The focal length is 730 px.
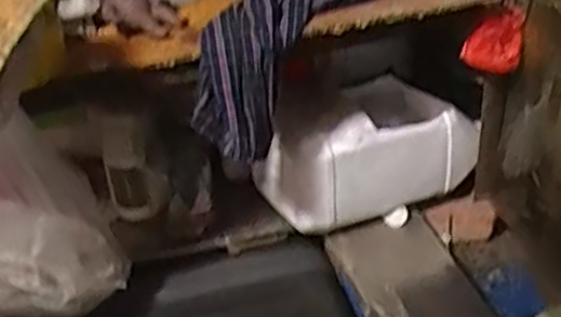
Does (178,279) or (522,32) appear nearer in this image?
(522,32)

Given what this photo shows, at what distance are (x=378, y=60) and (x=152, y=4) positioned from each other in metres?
0.371

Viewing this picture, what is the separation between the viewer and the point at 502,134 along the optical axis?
2.960 feet

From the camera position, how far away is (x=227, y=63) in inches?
28.61

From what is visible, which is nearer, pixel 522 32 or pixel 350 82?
pixel 522 32

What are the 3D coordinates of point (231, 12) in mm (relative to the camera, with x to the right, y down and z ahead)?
(-51, -155, 771)

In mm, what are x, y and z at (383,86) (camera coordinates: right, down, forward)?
(149, -105, 1049)

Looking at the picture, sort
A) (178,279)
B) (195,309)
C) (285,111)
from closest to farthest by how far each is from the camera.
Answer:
(195,309) → (178,279) → (285,111)

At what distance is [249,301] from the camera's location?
80.0 cm

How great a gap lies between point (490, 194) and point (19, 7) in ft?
2.081

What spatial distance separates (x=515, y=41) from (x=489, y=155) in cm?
19.1

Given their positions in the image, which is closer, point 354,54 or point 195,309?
point 195,309

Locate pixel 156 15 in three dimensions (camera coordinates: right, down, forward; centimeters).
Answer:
(-13.7, -15.7, 80.6)

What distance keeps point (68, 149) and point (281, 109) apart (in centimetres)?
31.3

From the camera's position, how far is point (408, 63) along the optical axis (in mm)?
1075

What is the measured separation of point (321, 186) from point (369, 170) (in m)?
0.063

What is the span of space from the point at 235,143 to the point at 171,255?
24.0 cm

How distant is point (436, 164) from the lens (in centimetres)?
91.2

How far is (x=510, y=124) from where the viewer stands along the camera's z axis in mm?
881

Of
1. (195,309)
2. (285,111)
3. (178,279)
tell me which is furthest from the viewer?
(285,111)

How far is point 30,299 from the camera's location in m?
0.699

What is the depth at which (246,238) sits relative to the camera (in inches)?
36.26

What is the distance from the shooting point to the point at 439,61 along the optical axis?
1.084m
